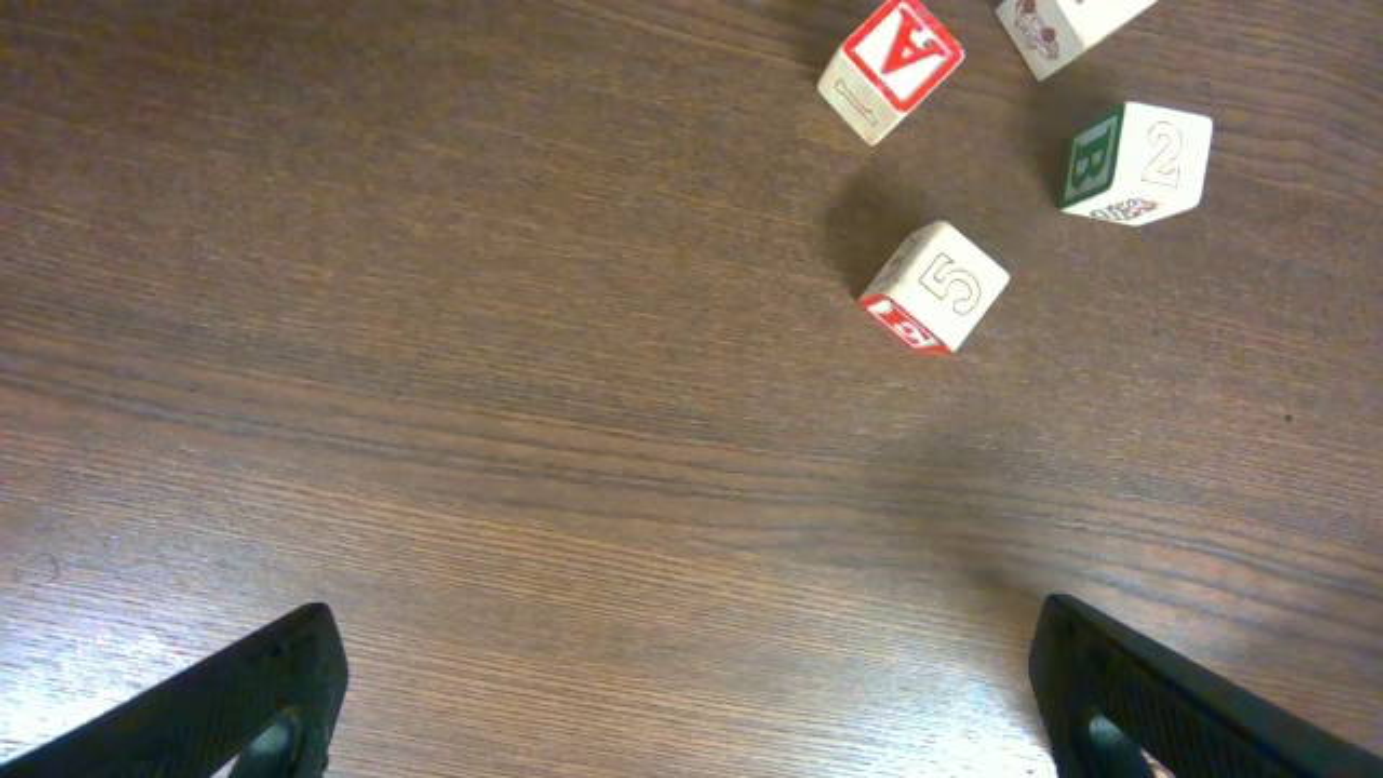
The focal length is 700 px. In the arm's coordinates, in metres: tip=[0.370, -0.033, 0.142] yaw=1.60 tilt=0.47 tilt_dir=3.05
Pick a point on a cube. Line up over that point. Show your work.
Cube: pixel (938, 284)
Going straight down, the gripper lands at: (662, 493)
Error right in the picture ≈ 0.084 m
Error up in the picture ≈ 0.070 m
Picture right, in the arm's axes = (cos(yaw), sin(yaw)) = (cos(1.60), sin(1.60)) = (-0.029, 1.000)
Picture up, in the arm's axes = (-sin(yaw), cos(yaw)) = (-1.000, -0.029)
Move = error right × picture right + error up × picture up = 0.084 × (-0.029, 1.000) + 0.070 × (-1.000, -0.029) = (-0.072, 0.082) m
Goal = tip + move = (0.370, -0.033) + (-0.072, 0.082) = (0.298, 0.049) m
Length of the move = √((-0.072)² + 0.082²) = 0.109 m
Lined up before the move (within 0.02 m)? 0.109 ≥ 0.02, so no
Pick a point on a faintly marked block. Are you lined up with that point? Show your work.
Faintly marked block: pixel (1139, 154)
Going straight down, the gripper lands at: (662, 493)
Error right in the picture ≈ 0.150 m
Error up in the picture ≈ 0.114 m
Picture right, in the arm's axes = (cos(yaw), sin(yaw)) = (cos(1.60), sin(1.60)) = (-0.029, 1.000)
Picture up, in the arm's axes = (-sin(yaw), cos(yaw)) = (-1.000, -0.029)
Move = error right × picture right + error up × picture up = 0.150 × (-0.029, 1.000) + 0.114 × (-1.000, -0.029) = (-0.118, 0.147) m
Goal = tip + move = (0.370, -0.033) + (-0.118, 0.147) = (0.252, 0.114) m
Length of the move = √((-0.118)² + 0.147²) = 0.189 m
Lined up (within 0.02 m)? 0.189 ≥ 0.02, so no
